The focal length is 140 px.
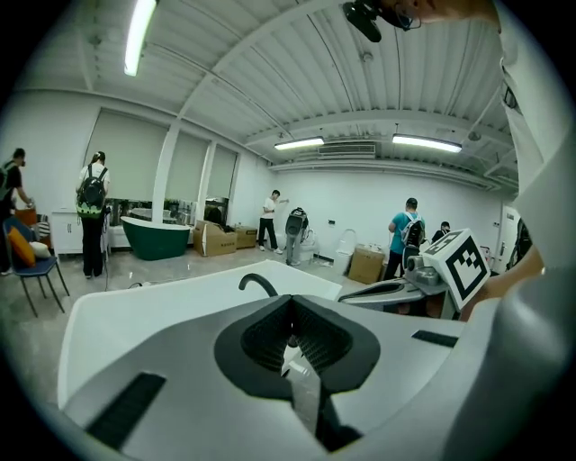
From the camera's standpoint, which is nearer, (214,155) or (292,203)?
(214,155)

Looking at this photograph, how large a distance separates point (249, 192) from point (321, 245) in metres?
2.472

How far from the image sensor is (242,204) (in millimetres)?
3585

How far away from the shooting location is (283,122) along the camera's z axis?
223.7cm

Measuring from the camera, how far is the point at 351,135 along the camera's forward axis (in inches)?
88.35

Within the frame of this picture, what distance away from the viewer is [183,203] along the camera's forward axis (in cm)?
251.3

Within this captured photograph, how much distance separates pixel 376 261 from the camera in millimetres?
2115

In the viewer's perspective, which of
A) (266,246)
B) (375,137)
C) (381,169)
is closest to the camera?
(375,137)

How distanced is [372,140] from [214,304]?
3179 millimetres

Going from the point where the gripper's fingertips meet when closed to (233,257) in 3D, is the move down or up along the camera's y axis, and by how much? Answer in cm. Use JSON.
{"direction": "down", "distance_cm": 51.8}

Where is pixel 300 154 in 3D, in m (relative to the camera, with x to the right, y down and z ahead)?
(0.296, -2.061, 3.445)

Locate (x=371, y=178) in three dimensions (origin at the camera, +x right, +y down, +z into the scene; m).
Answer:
(1.953, -1.210, 2.848)

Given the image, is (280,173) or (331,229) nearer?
(331,229)

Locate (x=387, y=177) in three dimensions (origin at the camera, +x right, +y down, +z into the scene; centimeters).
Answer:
(228.4, -120.3, 265.3)

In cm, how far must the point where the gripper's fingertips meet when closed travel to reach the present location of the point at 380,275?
278.7

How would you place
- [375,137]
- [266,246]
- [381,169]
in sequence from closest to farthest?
1. [375,137]
2. [381,169]
3. [266,246]

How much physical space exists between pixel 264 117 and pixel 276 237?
2755 millimetres

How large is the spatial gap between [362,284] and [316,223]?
1.896 metres

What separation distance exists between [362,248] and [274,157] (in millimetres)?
3537

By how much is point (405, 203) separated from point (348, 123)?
212.4 centimetres

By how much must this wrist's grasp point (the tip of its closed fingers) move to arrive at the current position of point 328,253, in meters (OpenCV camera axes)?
(1.004, 0.565, 3.255)

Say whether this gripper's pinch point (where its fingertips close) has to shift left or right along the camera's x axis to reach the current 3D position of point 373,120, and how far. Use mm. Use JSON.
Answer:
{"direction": "right", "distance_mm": 1219}

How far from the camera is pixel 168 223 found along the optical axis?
2341 millimetres

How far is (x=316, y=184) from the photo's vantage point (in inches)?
140.52

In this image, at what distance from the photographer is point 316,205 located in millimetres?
3564

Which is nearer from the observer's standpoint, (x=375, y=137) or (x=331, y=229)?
(x=375, y=137)

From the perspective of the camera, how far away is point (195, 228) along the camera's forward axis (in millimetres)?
2466
